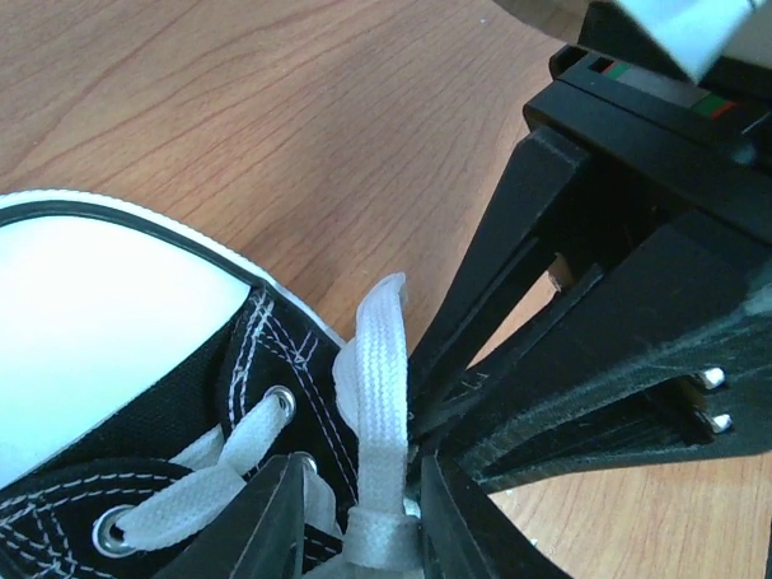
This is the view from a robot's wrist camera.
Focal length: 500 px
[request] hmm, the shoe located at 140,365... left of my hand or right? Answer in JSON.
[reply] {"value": "left"}
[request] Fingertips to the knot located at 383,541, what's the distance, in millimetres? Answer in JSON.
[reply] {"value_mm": 11}
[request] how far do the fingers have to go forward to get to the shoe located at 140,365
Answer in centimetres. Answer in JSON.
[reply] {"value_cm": 1.4}
